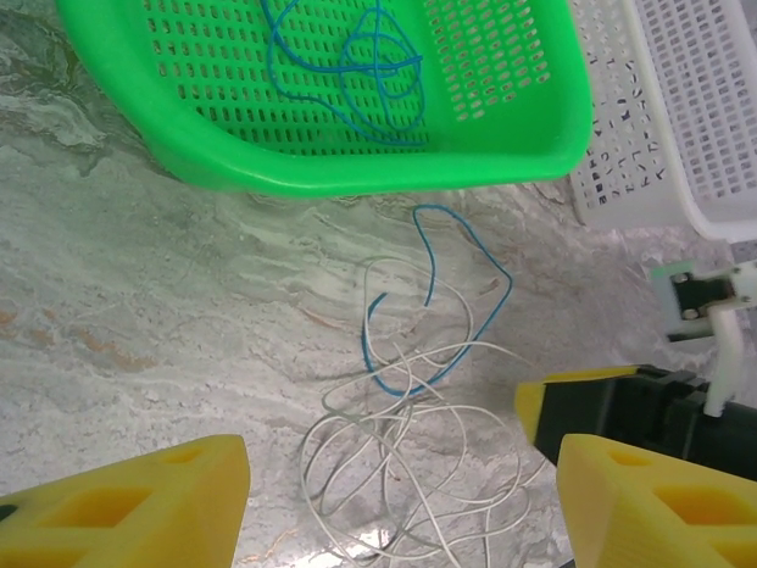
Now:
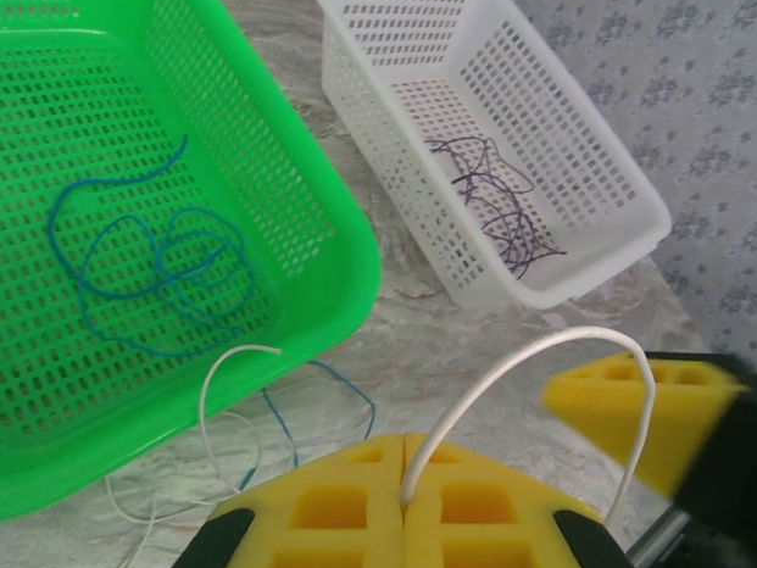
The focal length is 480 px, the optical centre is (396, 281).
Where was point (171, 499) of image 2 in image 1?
[310, 287]
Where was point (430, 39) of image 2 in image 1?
out of view
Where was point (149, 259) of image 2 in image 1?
[335, 42]
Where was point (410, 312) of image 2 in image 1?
[541, 210]
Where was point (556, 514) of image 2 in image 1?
on the gripper
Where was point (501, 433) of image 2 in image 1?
[591, 356]
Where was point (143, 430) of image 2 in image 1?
[390, 167]
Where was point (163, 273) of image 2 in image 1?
[345, 62]
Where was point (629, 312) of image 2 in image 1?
hidden
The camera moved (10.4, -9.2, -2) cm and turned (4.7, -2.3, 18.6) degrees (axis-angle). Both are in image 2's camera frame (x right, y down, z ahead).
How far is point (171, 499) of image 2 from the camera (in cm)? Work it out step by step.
Match in image 1: (310, 287)
Lens distortion: small
With the camera's turn undone = (310, 287) rotated by (-4.7, 2.3, -18.6) degrees = (342, 350)
Disparity in x = 342 - 171 = 171 px
Pixels from centre = 342 - 396 = -54 px
Depth = (focal length * move right - pixels from centre * move ahead) / disparity = (480 * 10.4 - (-54) * (-2)) / 171 = (4992 - 108) / 171 = 4884 / 171 = 28.6 cm
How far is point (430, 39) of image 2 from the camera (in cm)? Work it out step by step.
Match in image 1: out of view, so can't triangulate
Depth by eye ~ 54.1 cm
